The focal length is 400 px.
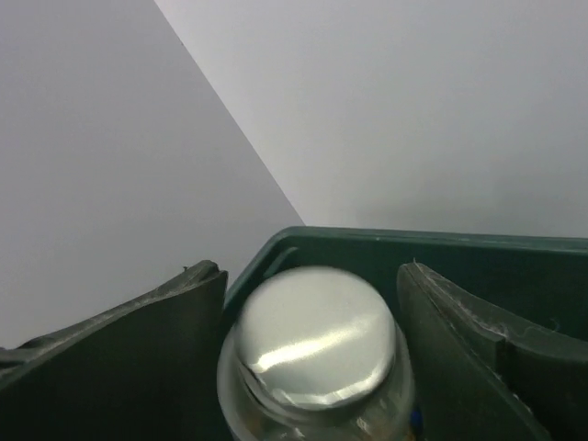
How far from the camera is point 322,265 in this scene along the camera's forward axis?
1.145 ft

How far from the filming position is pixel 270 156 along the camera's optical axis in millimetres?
452

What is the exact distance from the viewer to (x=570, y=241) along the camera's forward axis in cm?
20.7

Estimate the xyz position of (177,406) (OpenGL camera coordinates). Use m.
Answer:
(-0.031, -0.050, -0.108)

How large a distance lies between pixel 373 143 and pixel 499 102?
0.363ft

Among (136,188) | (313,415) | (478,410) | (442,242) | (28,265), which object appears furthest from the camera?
(136,188)

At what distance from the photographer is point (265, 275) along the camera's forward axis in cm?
35.2

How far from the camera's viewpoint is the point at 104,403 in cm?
7.1

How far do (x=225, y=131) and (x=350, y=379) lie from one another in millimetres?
370

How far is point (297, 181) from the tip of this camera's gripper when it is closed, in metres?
0.31

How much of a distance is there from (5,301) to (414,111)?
13.70 inches

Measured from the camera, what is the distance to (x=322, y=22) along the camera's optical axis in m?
0.28

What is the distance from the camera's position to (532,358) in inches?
2.33

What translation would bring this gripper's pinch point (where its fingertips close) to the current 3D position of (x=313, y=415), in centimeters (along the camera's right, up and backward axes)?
(-0.1, -3.3, 4.6)

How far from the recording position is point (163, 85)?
38.9 centimetres

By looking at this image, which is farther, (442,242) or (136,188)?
(136,188)

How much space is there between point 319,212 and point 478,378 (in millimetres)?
396

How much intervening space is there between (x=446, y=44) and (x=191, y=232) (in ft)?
0.97

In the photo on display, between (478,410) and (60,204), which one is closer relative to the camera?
(478,410)

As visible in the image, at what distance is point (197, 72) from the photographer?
41.3 cm

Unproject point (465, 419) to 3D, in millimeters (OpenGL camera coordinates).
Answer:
(38, -44, -86)

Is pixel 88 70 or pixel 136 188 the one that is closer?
pixel 88 70

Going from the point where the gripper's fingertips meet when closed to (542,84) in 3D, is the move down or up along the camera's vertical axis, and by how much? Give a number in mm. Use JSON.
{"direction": "up", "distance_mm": 97}

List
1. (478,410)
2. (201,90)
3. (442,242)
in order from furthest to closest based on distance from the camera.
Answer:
(201,90) > (442,242) > (478,410)

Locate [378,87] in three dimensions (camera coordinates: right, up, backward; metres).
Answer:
(0.064, 0.099, -0.293)

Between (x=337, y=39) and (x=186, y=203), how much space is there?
0.726 ft

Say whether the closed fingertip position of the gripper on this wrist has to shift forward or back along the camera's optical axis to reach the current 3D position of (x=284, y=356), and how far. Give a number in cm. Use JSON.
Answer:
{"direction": "back", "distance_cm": 3.9}
